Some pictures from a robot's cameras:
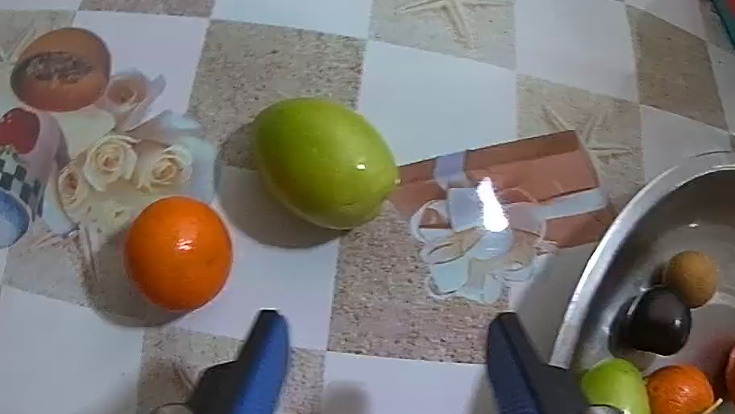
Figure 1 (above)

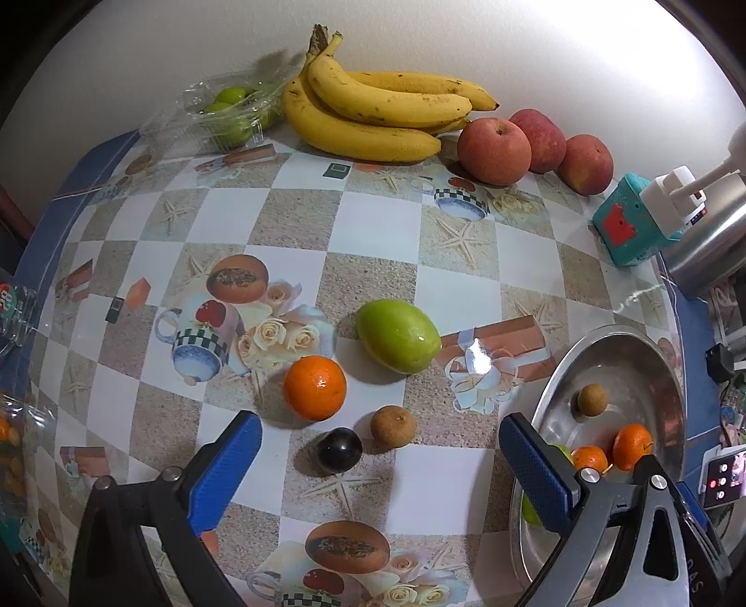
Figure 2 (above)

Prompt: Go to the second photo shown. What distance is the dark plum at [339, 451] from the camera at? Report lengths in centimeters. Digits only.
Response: 14.1

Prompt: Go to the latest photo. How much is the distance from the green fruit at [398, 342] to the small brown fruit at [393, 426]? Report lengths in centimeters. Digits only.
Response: 4.6

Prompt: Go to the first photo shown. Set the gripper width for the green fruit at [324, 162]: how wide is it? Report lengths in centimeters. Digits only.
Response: 5.1

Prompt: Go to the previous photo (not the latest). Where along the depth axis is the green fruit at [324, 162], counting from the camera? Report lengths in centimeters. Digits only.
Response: 15.0

